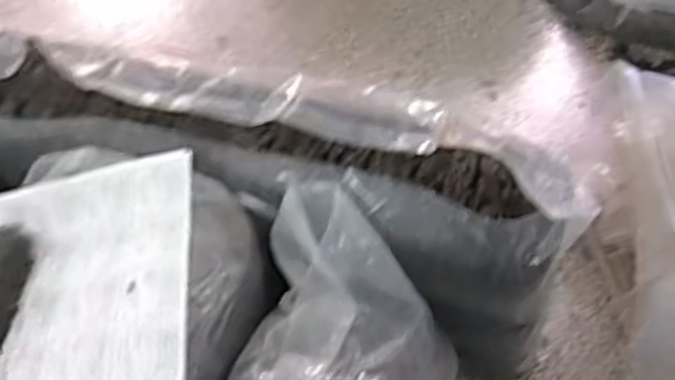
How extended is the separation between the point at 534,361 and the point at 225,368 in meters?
0.920

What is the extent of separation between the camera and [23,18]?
250.2 centimetres

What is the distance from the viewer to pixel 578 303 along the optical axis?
1612mm

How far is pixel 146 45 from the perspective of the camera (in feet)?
7.758

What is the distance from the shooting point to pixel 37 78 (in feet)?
3.282

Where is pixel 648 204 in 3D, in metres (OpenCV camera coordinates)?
(0.635, 0.026, 1.426)

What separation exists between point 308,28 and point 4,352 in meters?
1.637

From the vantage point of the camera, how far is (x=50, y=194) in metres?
0.921

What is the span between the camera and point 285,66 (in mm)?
2230

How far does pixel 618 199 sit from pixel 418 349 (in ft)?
3.369

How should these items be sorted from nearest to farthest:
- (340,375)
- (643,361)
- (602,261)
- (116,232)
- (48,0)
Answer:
(340,375) < (116,232) < (643,361) < (602,261) < (48,0)

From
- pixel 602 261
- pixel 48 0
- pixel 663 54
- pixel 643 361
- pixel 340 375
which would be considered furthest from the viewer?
pixel 48 0

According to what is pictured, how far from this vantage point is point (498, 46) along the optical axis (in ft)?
7.243

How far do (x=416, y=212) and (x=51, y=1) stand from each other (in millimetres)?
2015

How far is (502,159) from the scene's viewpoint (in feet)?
2.719

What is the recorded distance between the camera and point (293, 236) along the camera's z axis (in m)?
0.854

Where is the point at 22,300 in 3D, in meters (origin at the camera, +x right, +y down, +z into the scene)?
(-0.319, 0.118, 0.835)

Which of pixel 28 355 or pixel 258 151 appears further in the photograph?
pixel 258 151

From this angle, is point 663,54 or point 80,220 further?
point 663,54

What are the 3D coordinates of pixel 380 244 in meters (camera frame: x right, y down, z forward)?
(0.050, 0.062, 0.837)

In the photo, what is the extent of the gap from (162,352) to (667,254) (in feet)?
3.304

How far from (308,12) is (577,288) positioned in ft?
3.865
